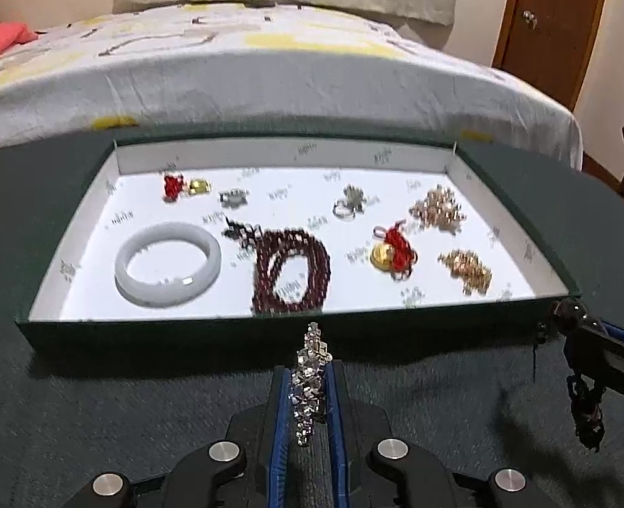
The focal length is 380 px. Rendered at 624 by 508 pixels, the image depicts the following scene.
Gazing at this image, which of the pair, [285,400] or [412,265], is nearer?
[285,400]

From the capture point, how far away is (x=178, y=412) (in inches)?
6.23

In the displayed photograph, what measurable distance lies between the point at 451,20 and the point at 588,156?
4.566 feet

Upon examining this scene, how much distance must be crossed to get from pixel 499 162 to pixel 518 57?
199.8 centimetres

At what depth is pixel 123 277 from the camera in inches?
8.25

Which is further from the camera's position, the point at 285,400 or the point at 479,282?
the point at 479,282

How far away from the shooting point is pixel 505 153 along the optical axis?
20.31 inches

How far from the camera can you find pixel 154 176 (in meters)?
0.319

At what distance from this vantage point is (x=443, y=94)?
1.772 feet

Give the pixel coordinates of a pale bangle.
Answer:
[167,272]

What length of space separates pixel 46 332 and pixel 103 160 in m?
0.183

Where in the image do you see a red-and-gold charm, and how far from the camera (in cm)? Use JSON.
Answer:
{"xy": [392, 252], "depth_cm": 25.1}

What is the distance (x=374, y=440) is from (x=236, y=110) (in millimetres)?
510

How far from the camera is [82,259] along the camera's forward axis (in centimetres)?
22.9

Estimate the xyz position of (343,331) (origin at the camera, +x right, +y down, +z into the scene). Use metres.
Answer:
(0.015, 0.037, 0.177)

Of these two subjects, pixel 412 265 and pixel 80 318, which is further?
pixel 412 265

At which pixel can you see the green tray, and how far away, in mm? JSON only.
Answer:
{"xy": [180, 330], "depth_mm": 159}

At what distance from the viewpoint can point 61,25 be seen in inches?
55.04

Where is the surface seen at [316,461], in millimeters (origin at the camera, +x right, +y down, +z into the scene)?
(2, 90, 148)

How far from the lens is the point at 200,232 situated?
24.7cm
